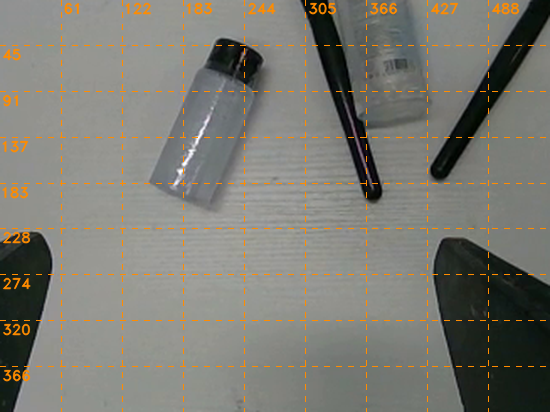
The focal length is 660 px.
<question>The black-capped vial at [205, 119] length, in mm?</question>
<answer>90 mm.</answer>
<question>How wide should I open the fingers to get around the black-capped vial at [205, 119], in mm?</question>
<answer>37 mm.</answer>
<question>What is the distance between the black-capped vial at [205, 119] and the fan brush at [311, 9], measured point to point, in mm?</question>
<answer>92 mm.</answer>
